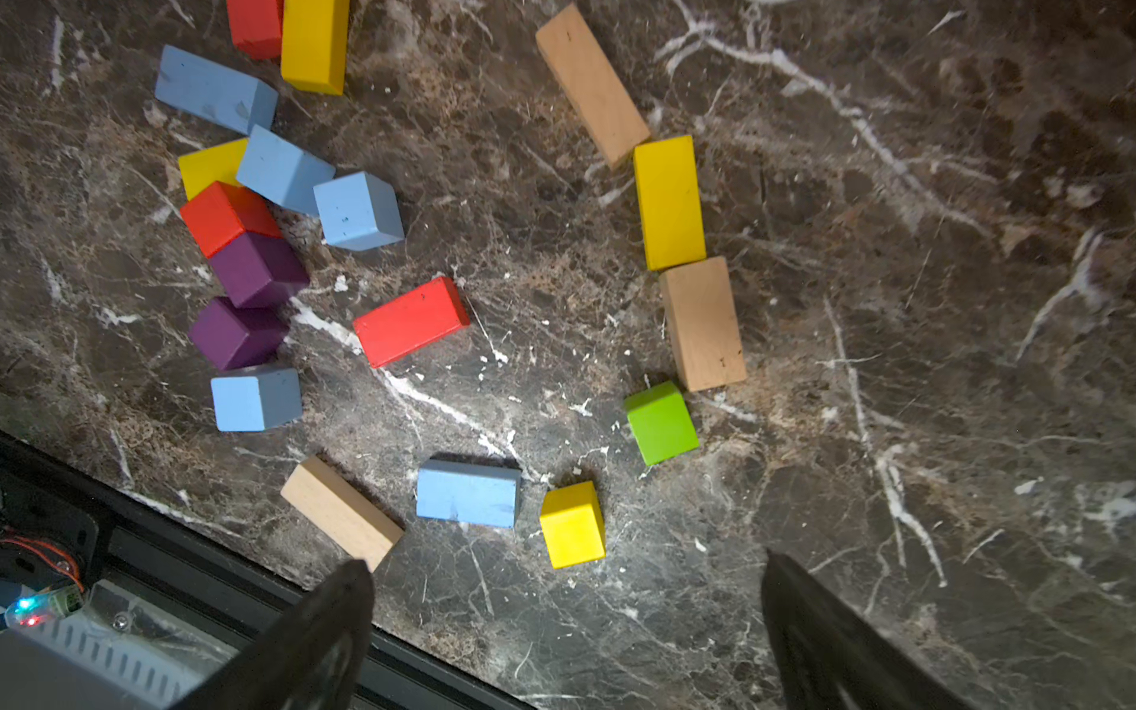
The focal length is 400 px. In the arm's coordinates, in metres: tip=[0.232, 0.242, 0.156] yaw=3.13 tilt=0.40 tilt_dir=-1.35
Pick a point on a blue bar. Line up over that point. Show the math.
Blue bar: at (469, 493)
Spot straight below the gripper: (590, 423)
Error right in the picture ≈ -0.071 m
Error up in the picture ≈ -0.038 m
Picture right, in the arm's axes = (cos(yaw), sin(yaw)) = (cos(3.13), sin(3.13)) = (-1.000, 0.012)
Picture up, in the arm's axes = (-sin(yaw), cos(yaw)) = (-0.012, -1.000)
Move = error right × picture right + error up × picture up = -0.071 × (-1.000, 0.012) + (-0.038) × (-0.012, -1.000) = (0.071, 0.037) m
New position = tip + move = (0.232, 0.242) + (0.071, 0.037) = (0.303, 0.279) m
Length of the move = √(0.071² + 0.037²) = 0.080 m
Lined up before the move (within 0.02 m)? 0.080 ≥ 0.02, so no
